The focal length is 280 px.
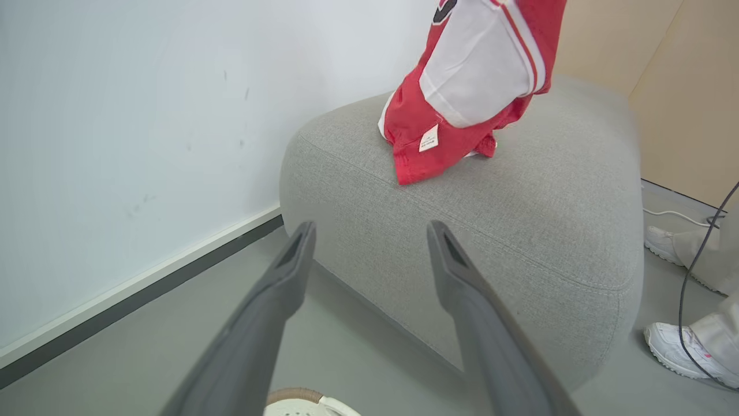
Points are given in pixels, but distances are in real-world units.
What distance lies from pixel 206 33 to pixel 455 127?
40.1cm

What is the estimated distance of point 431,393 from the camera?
1.586ft

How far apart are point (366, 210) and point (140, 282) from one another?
44.9 cm

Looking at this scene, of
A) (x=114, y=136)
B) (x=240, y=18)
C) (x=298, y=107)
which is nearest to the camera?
(x=114, y=136)

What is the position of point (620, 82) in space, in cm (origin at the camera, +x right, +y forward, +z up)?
(101.2, 107.8, 55.6)

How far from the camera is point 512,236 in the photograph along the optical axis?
325 mm

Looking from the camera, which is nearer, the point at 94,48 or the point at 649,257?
the point at 94,48

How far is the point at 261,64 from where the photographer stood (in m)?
0.50

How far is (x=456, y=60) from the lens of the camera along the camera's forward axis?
0.31m

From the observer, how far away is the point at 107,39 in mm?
327

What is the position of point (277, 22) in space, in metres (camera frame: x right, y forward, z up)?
(-0.169, 0.489, 0.354)

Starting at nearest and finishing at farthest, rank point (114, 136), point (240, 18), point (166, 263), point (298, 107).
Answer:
point (114, 136) → point (240, 18) → point (166, 263) → point (298, 107)

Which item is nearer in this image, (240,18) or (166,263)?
(240,18)

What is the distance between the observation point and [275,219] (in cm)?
70.8

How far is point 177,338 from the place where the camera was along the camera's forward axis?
0.49m

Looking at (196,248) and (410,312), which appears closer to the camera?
(410,312)

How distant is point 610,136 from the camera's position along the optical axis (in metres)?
0.55

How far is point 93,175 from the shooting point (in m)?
0.38

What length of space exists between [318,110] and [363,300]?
45.0 cm

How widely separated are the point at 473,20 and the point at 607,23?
1230mm

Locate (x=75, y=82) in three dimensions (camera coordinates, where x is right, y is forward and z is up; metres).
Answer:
(-0.369, 0.321, 0.170)

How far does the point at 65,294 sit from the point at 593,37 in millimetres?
1751

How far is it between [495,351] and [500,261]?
0.29 metres
